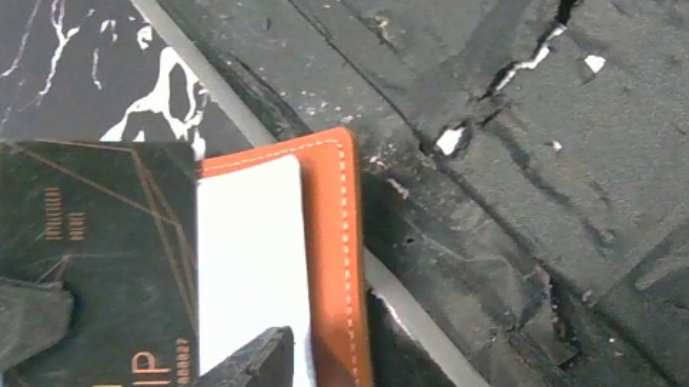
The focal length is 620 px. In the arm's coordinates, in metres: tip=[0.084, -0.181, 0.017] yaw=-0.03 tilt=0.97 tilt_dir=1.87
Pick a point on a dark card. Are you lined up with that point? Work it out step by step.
Dark card: pixel (93, 200)
Spot straight below the gripper: (399, 342)
Gap right in the image ≈ -0.084 m
Gap up in the image ≈ 0.037 m
Image right, in the arm's axes = (cos(yaw), sin(yaw)) = (cos(-0.03), sin(-0.03)) = (1.000, -0.030)
Image up, in the arm's axes = (-sin(yaw), cos(yaw)) = (0.030, 1.000)
Move = gap right * image right + gap up * image up = -0.084 * (1.000, -0.030) + 0.037 * (0.030, 1.000) = (-0.083, 0.040) m
Goal = tip + move = (0.084, -0.181) + (-0.083, 0.040) = (0.001, -0.141) m
Distance to move = sqrt((-0.083)^2 + 0.040^2) = 0.092 m
Lined up (within 0.02 m)? 0.092 >= 0.02, so no
